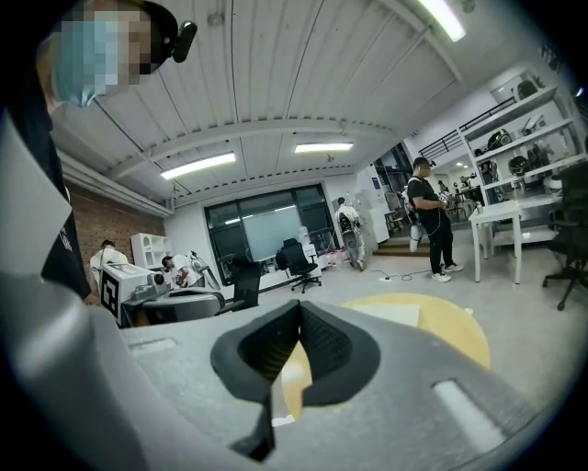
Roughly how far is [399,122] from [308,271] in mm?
4054

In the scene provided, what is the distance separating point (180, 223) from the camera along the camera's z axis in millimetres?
3172

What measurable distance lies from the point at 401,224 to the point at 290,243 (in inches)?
154.04

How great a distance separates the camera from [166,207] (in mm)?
2872

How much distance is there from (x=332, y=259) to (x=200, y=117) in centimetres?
388.4

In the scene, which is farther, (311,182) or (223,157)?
(311,182)

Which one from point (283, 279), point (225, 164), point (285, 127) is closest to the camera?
point (285, 127)

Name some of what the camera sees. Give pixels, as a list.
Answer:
- table [459,336]

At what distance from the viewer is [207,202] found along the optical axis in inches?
134.53

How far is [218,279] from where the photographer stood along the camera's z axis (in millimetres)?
3301

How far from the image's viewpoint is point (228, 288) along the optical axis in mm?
3326

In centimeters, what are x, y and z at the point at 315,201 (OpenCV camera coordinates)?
(60.8, -96.3, 431.5)

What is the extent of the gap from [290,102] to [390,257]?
3772 mm

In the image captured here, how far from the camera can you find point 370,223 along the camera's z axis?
148.06 inches

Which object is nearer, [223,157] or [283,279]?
[223,157]

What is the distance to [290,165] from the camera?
342.4 centimetres

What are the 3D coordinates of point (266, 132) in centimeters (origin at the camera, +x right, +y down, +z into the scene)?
(-44.7, -151.4, 184.1)

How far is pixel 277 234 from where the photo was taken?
3.973 meters
